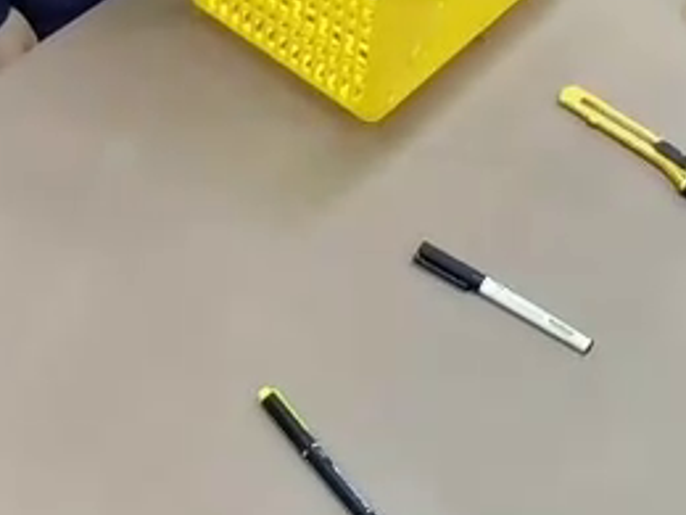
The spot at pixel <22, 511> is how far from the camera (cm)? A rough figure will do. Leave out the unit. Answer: 53
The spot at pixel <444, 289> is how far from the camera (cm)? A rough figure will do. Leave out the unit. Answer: 65
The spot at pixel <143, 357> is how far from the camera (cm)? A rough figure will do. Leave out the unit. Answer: 59
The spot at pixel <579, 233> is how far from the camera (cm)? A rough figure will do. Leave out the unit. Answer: 69
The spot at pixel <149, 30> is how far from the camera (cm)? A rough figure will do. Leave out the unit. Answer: 73
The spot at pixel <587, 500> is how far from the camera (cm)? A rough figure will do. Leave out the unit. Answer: 58
